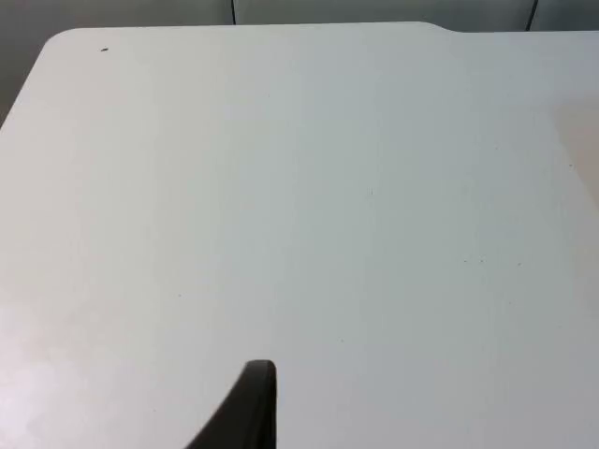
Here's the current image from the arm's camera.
Of the two, pixel x=547, y=361 and pixel x=436, y=253, which is closest to the camera?

Pixel x=547, y=361.

How far would I have to move to get from pixel x=436, y=253 to pixel x=13, y=115 in a straight line in centimeters?

Approx. 49.5 centimeters.

Pixel x=418, y=236 closer than pixel x=13, y=115?

Yep.

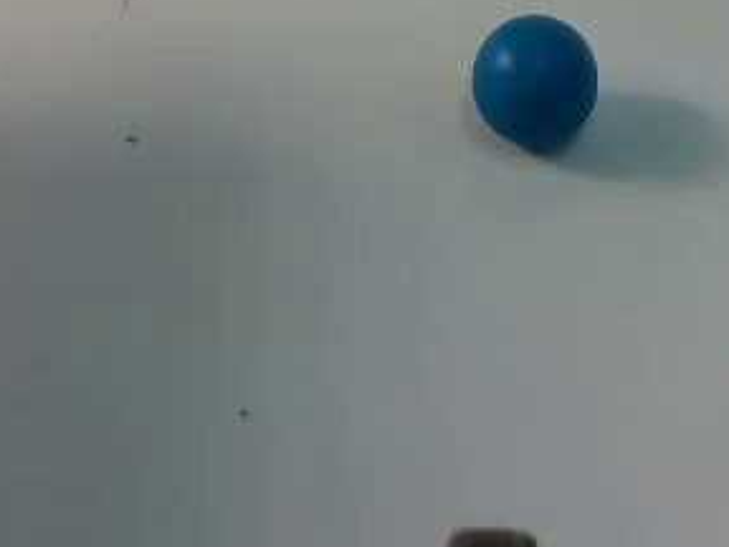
How far would I have to move to get from pixel x=107, y=365 to pixel x=178, y=186 in a straight line in centimeters?

Approx. 7.6 centimeters.

Pixel x=661, y=105 closer than pixel x=127, y=467?

Nope.

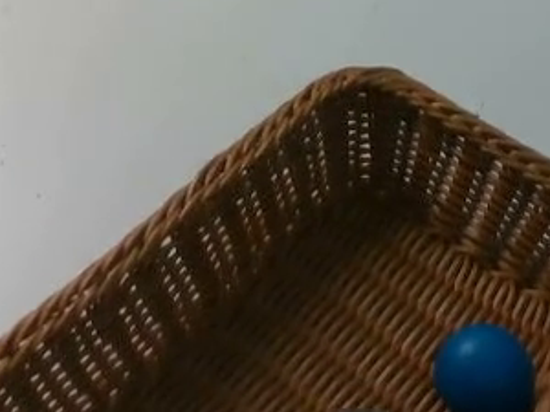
How far would I have to move to get from pixel x=211, y=52 to pixel x=494, y=268 in a straight line in centimeters?

Approx. 22.1 centimeters.

Pixel x=248, y=359 closer than pixel x=164, y=10?

Yep.

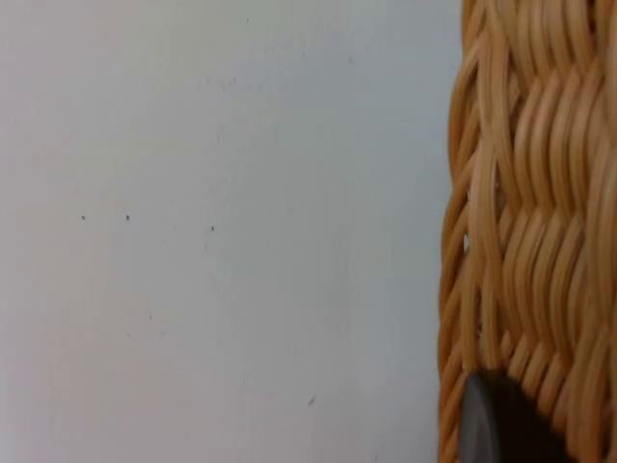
How far would I have to move to get from pixel x=592, y=448 to pixel x=165, y=140 in a straight line in centimeters?

Approx. 17.6 centimeters.

